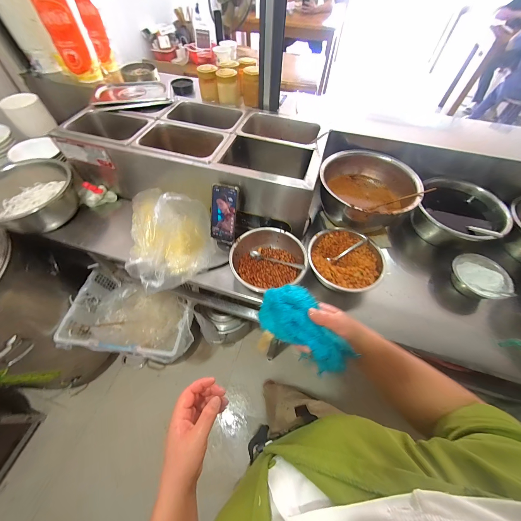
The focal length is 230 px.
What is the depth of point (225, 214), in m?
0.666
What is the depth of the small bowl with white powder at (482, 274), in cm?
65.9
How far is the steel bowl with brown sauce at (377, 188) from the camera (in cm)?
77.2
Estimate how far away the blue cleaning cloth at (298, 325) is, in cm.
34.2
